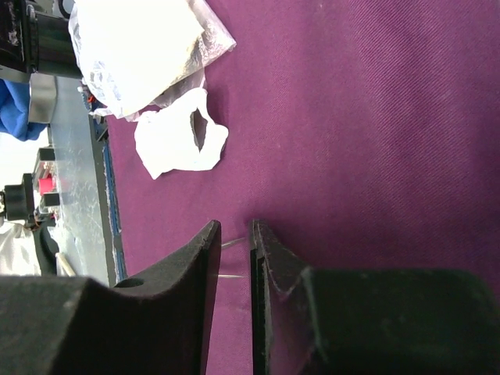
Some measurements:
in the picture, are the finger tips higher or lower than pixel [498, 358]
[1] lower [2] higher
[2]
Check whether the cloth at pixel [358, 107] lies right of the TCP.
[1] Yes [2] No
[1]
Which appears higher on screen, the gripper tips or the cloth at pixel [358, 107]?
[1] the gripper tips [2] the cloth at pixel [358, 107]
[2]
